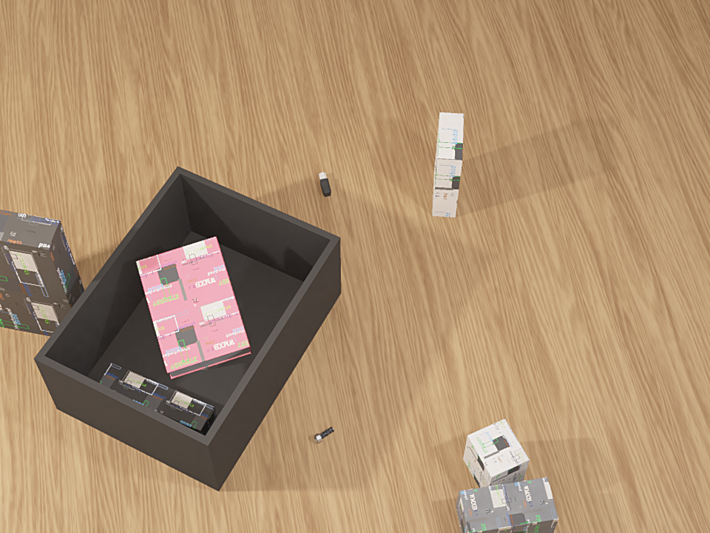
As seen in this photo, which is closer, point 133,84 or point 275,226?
point 275,226

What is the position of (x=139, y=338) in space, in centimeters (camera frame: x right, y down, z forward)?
(-35.4, 11.9, 204.2)

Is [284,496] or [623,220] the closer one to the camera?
[284,496]

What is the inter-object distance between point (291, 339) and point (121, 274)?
11.46 inches

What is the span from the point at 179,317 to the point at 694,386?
830 mm

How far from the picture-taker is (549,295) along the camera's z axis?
209.1 centimetres

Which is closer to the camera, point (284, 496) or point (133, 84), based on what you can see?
point (284, 496)

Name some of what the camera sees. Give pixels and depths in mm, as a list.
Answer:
- book (193, 308): 1900 mm

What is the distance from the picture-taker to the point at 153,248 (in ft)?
6.69

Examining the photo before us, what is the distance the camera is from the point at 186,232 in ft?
7.02

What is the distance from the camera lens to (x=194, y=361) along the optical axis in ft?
6.13

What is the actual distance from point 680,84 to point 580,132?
0.23m

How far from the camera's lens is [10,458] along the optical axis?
1931 millimetres

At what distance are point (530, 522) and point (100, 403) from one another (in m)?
0.66

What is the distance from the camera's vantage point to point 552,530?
1850mm

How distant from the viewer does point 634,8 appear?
8.014 feet

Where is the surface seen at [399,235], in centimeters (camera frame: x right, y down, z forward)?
(7.6, -5.3, 215.5)

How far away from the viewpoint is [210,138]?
7.442 feet
